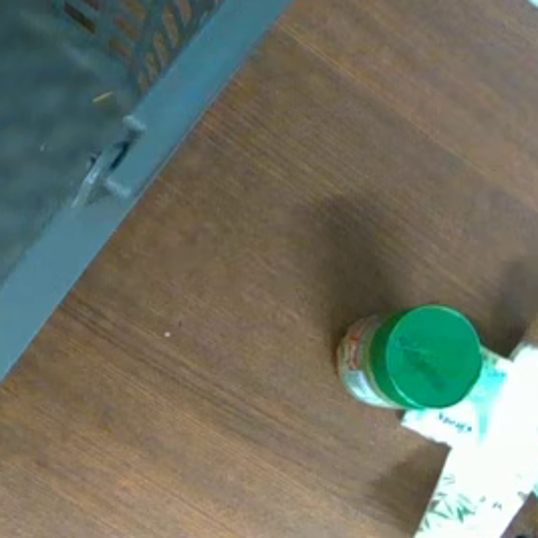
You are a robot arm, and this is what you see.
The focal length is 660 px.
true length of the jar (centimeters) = 10
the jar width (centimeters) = 6
